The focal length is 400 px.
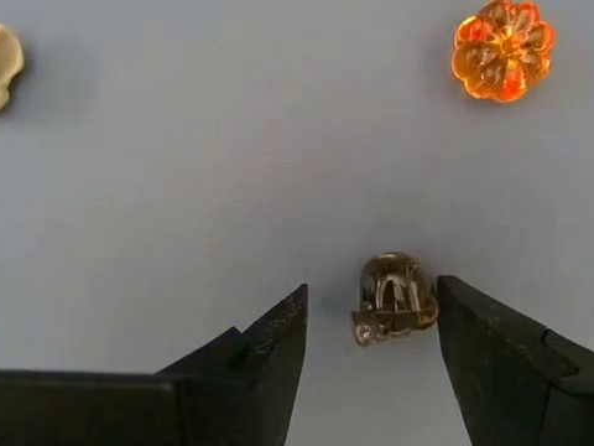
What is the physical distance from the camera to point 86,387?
0.04m

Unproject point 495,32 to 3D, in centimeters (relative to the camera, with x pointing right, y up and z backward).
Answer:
(4.6, 4.4, -9.0)

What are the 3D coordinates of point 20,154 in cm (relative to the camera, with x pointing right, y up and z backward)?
(-7.5, 1.9, -11.3)

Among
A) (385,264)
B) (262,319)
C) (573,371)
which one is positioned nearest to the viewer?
(573,371)

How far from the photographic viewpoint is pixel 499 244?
4.05 inches

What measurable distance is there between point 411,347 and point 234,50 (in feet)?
0.30

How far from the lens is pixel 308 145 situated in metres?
0.11

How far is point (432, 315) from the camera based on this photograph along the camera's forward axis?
9.4 centimetres

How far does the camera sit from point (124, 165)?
0.364ft

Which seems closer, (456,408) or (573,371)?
(573,371)

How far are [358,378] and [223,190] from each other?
63 millimetres

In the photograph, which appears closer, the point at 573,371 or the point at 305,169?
the point at 573,371

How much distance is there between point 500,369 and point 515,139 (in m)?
0.06

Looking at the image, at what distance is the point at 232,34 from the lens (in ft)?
0.34

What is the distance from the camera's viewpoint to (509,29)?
0.09 m

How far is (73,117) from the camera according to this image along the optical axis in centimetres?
11.1

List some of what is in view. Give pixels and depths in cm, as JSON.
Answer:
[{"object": "small dark translucent trinket", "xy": [394, 297], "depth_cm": 9.4}, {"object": "orange pumpkin", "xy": [504, 50], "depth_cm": 9.0}]

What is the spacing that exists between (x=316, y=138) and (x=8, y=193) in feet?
0.28
